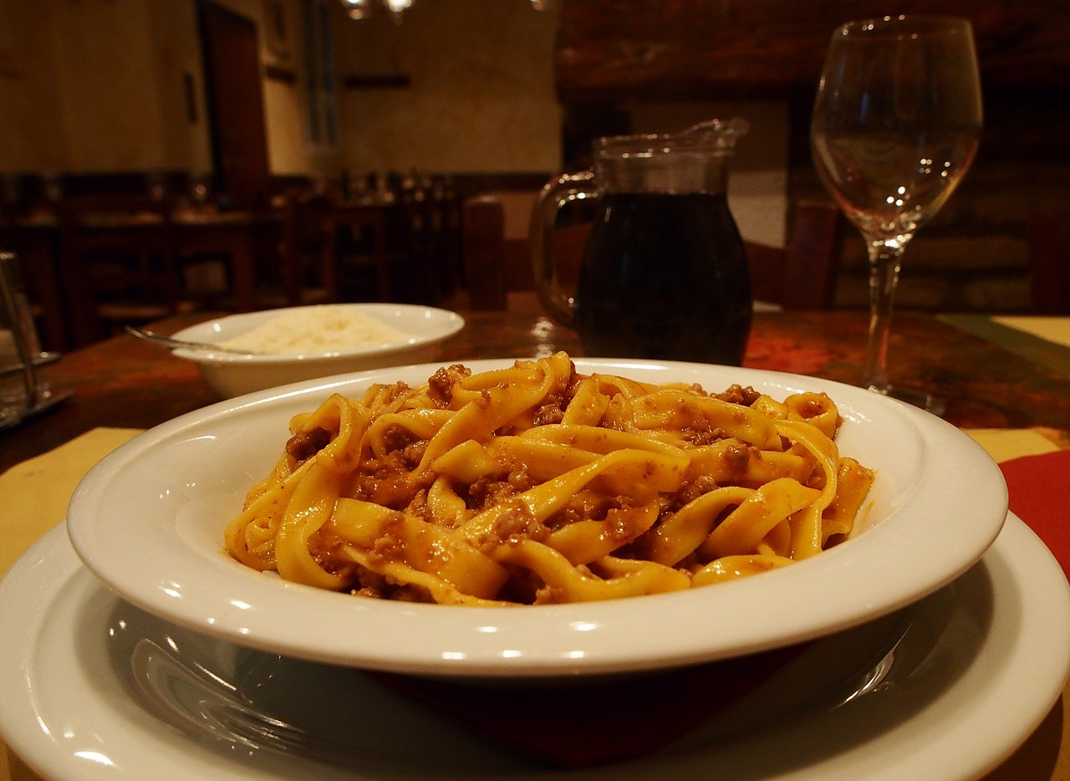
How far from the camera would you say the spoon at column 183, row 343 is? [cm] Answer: Around 56.1 cm
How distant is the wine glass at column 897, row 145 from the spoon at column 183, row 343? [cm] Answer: Around 37.1 cm
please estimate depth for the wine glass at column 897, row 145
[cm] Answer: Around 54.3 cm
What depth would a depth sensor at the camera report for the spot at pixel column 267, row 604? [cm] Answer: Around 28.7 cm
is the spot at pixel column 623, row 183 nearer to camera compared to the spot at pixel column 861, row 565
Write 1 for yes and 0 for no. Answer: 0
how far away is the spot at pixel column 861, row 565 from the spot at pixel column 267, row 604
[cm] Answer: Around 15.6 cm
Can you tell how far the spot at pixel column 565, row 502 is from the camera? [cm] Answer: Around 35.9 cm
